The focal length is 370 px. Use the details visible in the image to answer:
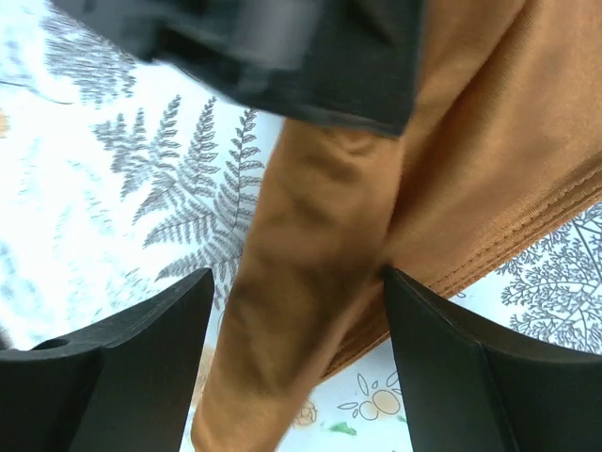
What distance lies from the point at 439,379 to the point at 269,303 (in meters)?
0.069

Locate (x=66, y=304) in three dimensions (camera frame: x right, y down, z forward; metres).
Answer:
(-0.138, 0.044, 0.214)

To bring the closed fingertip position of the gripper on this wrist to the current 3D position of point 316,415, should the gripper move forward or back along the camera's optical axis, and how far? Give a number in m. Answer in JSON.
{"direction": "forward", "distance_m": 0.029}

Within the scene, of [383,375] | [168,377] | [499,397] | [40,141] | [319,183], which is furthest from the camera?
[40,141]

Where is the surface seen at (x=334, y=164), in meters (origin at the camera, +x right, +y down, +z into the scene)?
(0.011, -0.021, 0.121)

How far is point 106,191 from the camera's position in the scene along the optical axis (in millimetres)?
188

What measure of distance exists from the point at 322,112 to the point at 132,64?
0.443 feet

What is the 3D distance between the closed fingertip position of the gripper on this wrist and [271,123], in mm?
65

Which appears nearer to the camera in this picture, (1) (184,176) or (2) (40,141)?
(1) (184,176)

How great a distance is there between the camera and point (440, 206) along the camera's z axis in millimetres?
135

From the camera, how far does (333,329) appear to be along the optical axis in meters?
0.144

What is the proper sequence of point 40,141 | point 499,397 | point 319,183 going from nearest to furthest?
point 499,397, point 319,183, point 40,141

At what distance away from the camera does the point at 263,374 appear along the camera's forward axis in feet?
0.477

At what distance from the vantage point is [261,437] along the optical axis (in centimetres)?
15.3

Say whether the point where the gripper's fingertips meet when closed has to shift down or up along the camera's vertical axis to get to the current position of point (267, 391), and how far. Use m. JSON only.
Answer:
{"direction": "down", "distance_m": 0.045}

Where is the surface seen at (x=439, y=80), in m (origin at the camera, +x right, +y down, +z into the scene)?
(0.048, -0.052, 0.127)

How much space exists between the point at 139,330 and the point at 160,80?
0.406ft

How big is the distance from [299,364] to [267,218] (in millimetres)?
58

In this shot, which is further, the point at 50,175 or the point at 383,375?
the point at 50,175

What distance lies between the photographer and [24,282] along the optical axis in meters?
0.221

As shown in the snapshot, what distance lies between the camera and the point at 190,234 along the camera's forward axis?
178 millimetres

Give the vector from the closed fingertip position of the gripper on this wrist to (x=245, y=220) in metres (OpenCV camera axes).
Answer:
(-0.024, -0.023, 0.018)

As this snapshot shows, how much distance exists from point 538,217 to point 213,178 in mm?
131

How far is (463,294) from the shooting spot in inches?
5.75

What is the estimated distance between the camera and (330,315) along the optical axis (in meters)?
0.141

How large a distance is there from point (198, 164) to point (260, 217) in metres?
0.053

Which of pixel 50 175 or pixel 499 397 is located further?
pixel 50 175
